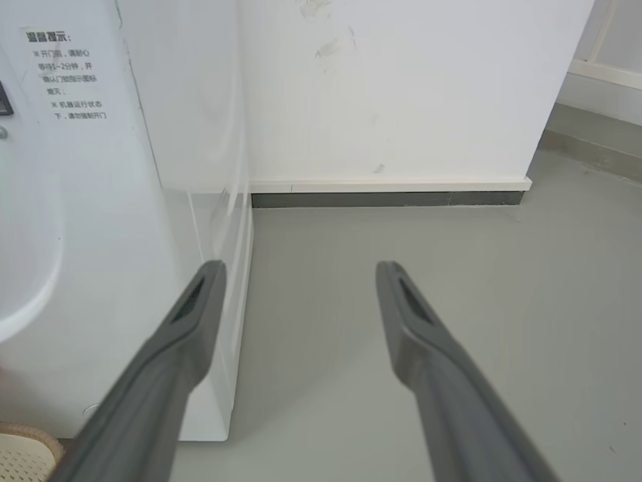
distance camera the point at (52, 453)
36.6 centimeters
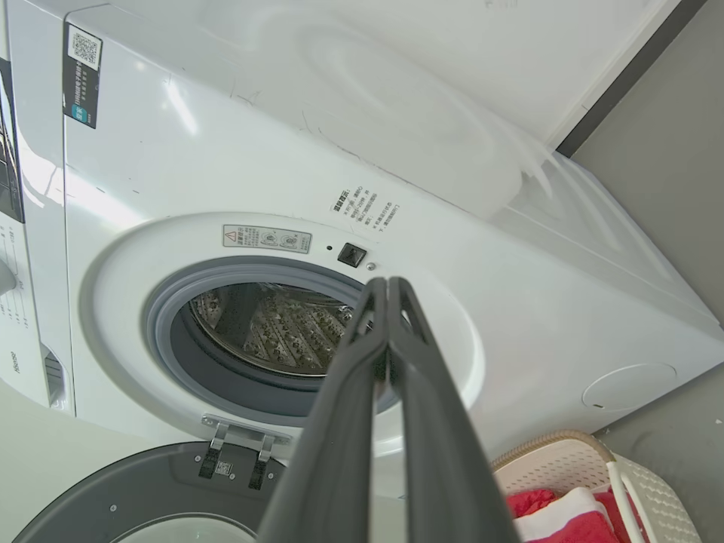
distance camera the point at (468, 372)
46.7 centimeters
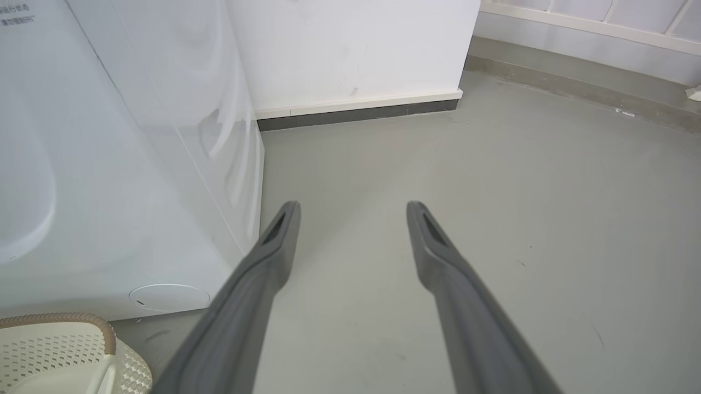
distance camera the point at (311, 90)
82.4 centimeters
